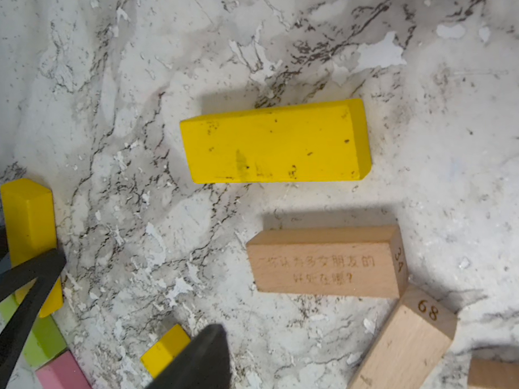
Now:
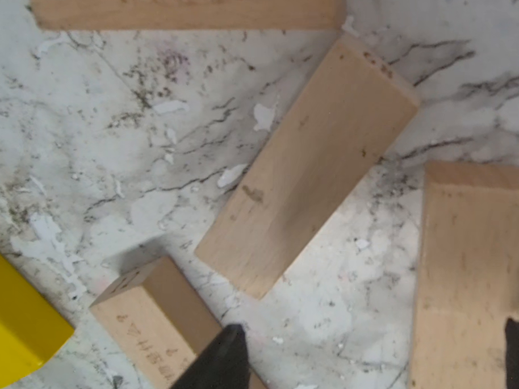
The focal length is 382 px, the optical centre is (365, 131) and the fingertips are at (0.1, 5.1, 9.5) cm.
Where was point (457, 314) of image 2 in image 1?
out of view
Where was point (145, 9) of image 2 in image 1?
[306, 285]
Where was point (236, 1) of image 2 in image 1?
[349, 284]
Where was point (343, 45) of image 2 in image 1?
[405, 306]
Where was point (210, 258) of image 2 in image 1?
out of view
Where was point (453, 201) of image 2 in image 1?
out of view
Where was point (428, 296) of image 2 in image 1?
out of view
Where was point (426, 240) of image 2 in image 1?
out of view
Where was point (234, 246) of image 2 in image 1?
out of view
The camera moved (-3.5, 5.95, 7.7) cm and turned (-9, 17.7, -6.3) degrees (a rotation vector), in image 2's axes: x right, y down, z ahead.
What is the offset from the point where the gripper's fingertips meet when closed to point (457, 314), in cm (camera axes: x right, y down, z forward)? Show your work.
In image 1: out of view, so can't triangulate
Estimated depth ≈ 11.0 cm
Right of the camera ≈ 2.6 cm
Down from the camera ≈ 4.9 cm
From the fingertips = (right, down, depth) − fingertips = (2.6, 4.9, 11.0) − (0.1, 5.1, 9.5) = (2.5, -0.2, 1.5) cm
If I closed now, would that point be between the fingertips? maybe
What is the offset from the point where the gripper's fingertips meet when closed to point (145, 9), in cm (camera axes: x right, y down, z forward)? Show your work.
In image 1: (306, 285)
Lens distortion: small, but non-square pixels can throw off triangulation
Estimated depth ≈ 9.0 cm
Right of the camera ≈ -5.2 cm
Down from the camera ≈ -2.7 cm
From the fingertips = (right, down, depth) − fingertips = (-5.2, -2.7, 9.0) − (0.1, 5.1, 9.5) = (-5.3, -7.8, -0.5) cm
If I closed now, would that point be between the fingertips? no
